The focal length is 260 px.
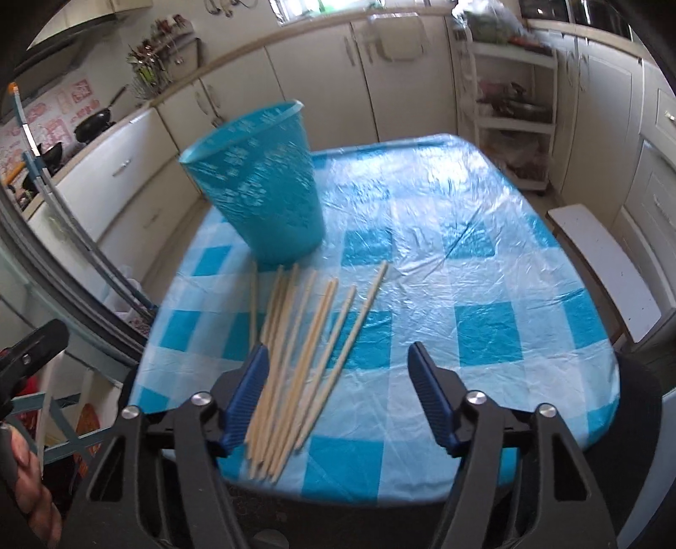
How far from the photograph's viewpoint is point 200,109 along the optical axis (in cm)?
94.9

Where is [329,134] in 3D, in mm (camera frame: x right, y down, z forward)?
(-38, -687, 1062)

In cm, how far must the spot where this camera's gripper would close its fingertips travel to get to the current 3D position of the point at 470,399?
7.3

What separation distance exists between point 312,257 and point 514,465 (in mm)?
284

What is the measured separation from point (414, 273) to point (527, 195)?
0.979 metres

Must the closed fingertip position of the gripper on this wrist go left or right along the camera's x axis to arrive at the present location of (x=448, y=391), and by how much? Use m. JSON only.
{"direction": "right", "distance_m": 0.037}

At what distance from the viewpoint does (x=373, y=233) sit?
0.971 ft

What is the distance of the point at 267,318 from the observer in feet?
0.818

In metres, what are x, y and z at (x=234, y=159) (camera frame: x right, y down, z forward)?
(-0.086, -0.102, 0.185)

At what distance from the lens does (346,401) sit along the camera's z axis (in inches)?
7.27

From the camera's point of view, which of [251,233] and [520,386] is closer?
[520,386]

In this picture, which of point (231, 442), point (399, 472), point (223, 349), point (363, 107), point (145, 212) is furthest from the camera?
point (145, 212)

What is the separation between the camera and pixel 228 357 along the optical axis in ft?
0.777

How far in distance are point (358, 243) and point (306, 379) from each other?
16.0cm

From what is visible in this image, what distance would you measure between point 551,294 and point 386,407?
183 mm

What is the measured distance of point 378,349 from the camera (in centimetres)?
20.7

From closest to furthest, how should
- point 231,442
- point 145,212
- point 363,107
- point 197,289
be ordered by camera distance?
point 231,442 → point 197,289 → point 363,107 → point 145,212

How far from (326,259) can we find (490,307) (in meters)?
0.177

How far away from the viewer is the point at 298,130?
210 millimetres

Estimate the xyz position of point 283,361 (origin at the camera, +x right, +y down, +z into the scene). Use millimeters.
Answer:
(-48, 69, 219)

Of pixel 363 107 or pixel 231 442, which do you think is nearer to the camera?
pixel 231 442

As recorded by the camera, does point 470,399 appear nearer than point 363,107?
Yes

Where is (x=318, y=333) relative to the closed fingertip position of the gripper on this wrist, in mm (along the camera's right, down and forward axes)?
(-19, 9, 100)

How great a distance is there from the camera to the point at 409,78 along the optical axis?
2.540ft

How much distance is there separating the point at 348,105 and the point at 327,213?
89.4 centimetres

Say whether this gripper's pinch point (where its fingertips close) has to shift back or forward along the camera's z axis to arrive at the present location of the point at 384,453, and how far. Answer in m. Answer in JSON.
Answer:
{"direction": "forward", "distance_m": 0.022}

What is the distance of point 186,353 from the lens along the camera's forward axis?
24.9 cm
